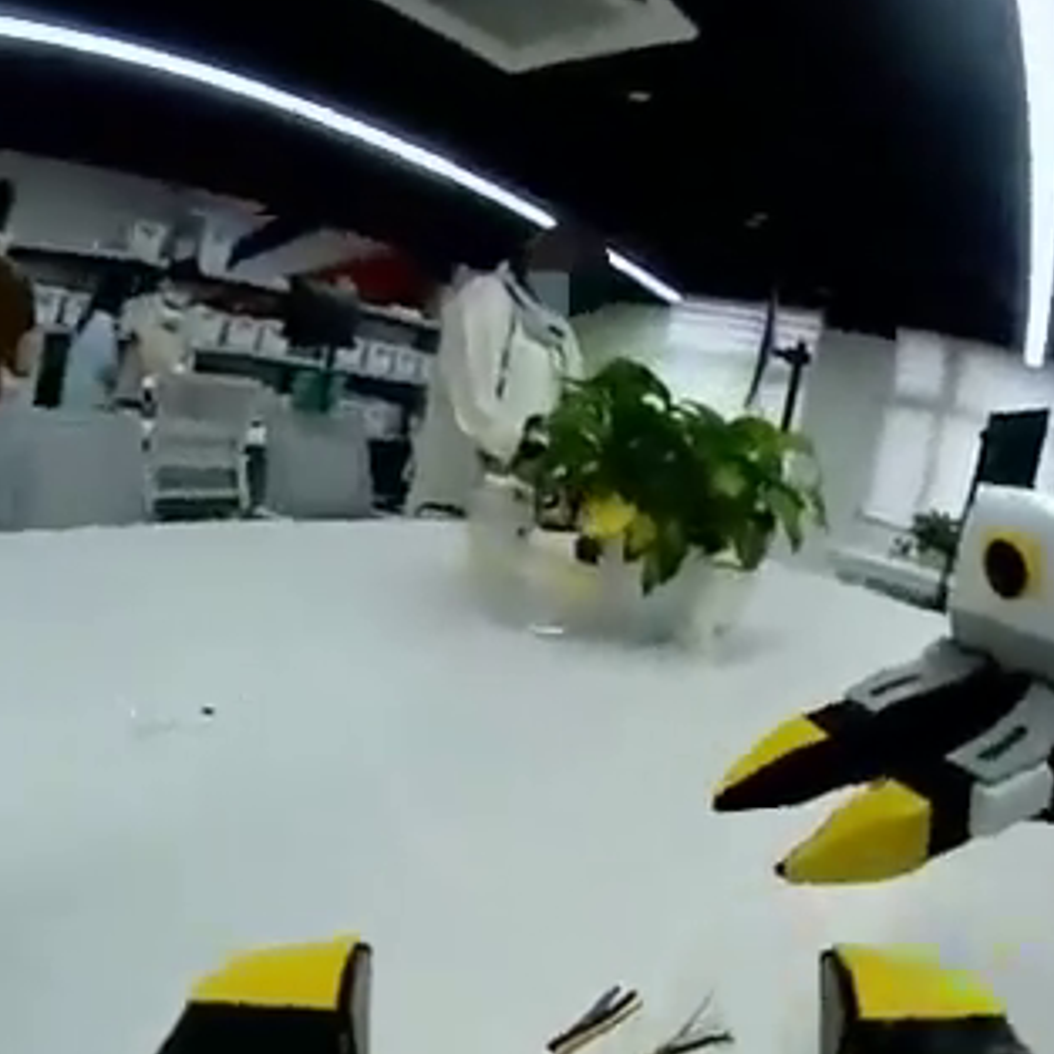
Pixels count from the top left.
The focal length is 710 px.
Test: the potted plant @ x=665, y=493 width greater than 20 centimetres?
Yes.
